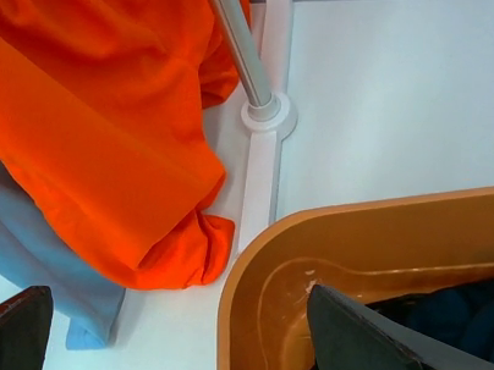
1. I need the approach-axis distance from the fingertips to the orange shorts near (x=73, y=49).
0.235 m
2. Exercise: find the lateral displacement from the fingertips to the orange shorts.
0.074 m to the left
